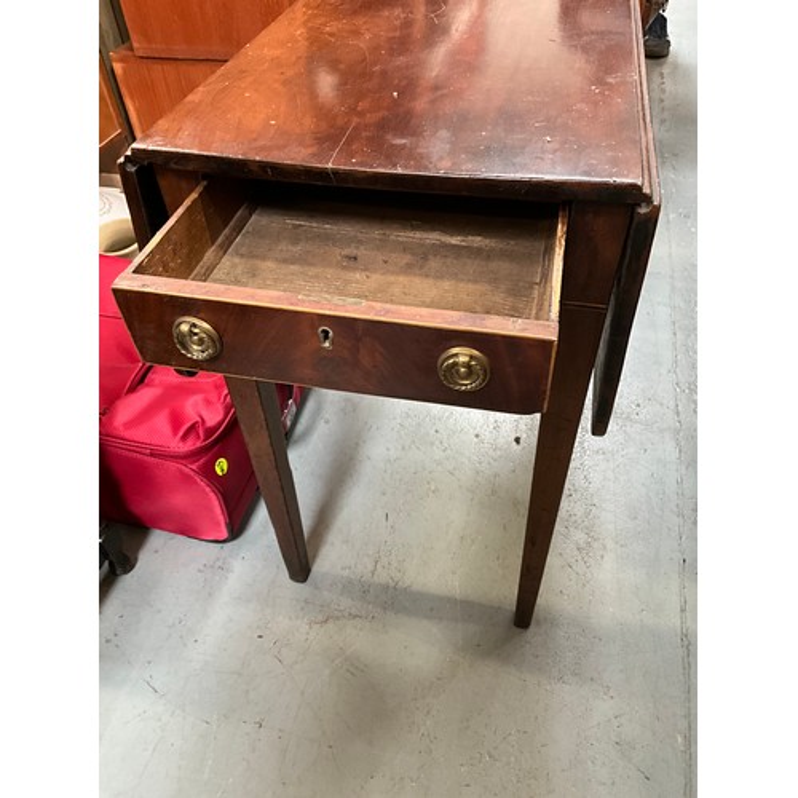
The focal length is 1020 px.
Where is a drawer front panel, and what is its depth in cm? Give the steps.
Location: (347, 351)
Opposite edges: (126, 319), (548, 380)
Span in the image = √((548 − 126)² + (380 − 319)²) = 426 px
Physical span ≈ 41.4 cm
Distance from the camera = focal length × physical span ÷ span in the image = 1020 × 41.4 ÷ 426 = 99.1 cm
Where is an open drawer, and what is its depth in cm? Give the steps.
Location: (356, 291)
Opposite edges: (120, 278), (557, 307)
Span in the image = √((557 − 120)² + (307 − 278)²) = 438 px
Physical span ≈ 46.6 cm
Distance from the camera = focal length × physical span ÷ span in the image = 1020 × 46.6 ÷ 438 = 108.5 cm
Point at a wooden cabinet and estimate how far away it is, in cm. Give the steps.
Location: (155, 83)
Opposite edges: (122, 93), (221, 64)
Span in the image = √((221 − 122)² + (93 − 64)²) = 103 px
Physical span ≈ 20.5 cm
Distance from the camera = focal length × physical span ÷ span in the image = 1020 × 20.5 ÷ 103 = 203.0 cm
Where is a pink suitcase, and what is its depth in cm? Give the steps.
Location: (169, 441)
Opposite edges: (102, 256), (221, 540)
Span in the image = √((221 − 102)² + (540 − 256)²) = 308 px
Physical span ≈ 47.9 cm
Distance from the camera = focal length × physical span ÷ span in the image = 1020 × 47.9 ÷ 308 = 158.6 cm
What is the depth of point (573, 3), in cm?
135.0
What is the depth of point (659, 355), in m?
1.995
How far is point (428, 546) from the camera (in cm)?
165.7
